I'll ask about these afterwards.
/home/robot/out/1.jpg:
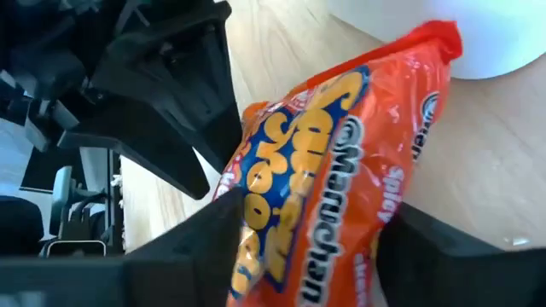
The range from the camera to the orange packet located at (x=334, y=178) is seventy-seven millimetres.
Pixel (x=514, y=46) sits one hundred eleven millimetres from the camera.
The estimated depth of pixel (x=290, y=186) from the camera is eighty-four millimetres.
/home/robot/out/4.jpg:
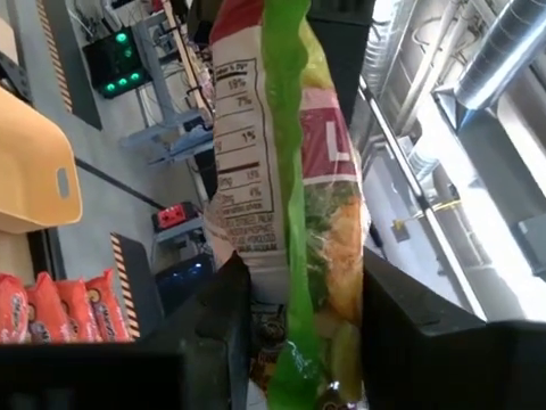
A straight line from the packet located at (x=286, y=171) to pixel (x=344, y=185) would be thirteen millimetres long.
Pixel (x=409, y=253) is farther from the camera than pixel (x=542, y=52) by one thousand six hundred eighty-six millimetres.
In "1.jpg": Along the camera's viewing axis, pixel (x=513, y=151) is one hundred three millimetres out.
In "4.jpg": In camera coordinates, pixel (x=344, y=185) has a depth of eighty-two millimetres.
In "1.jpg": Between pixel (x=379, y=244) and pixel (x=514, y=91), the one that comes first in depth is pixel (x=379, y=244).
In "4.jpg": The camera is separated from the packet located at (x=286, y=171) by eighty-four millimetres.
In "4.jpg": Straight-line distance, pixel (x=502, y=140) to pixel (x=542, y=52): six hundred ten millimetres.
